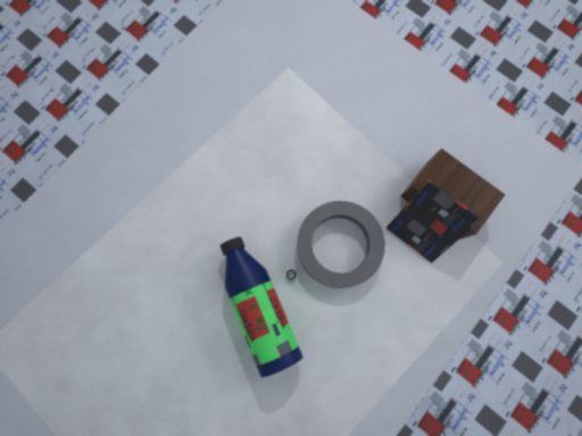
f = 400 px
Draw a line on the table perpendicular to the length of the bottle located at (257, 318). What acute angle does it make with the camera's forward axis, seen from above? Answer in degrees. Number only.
66
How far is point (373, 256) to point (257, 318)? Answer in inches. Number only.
6.6
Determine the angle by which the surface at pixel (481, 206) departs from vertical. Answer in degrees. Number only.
90
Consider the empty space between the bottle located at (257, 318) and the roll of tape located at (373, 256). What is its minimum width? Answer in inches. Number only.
1.8
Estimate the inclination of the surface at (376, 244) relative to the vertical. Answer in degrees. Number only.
89
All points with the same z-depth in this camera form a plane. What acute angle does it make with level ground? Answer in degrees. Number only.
11
